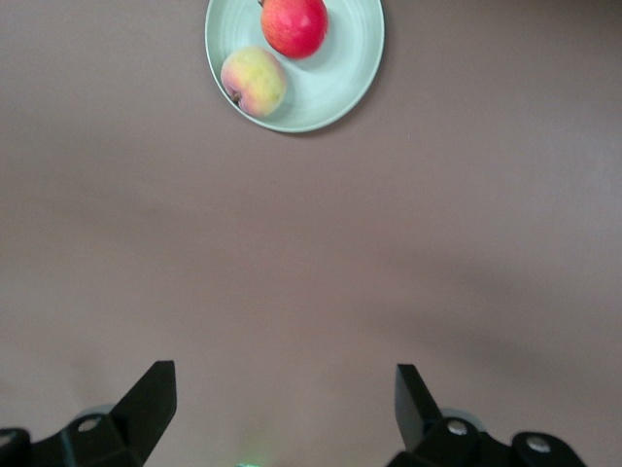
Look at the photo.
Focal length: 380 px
**Is it a move to the right to line the TCP up with the mint green plate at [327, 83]? Answer in JSON.**
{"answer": true}

**How far must the end effector move forward until its tips are level with the mint green plate in inches? Answer in JSON.**
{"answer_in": 13.9}

